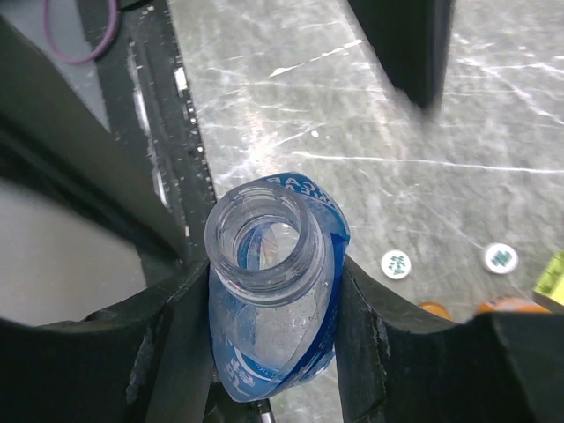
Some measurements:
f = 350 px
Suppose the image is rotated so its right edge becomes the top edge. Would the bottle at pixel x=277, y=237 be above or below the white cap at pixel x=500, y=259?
below
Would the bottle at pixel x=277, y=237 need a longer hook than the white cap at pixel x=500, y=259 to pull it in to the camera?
no
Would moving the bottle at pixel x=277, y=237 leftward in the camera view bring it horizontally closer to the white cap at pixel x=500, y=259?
no
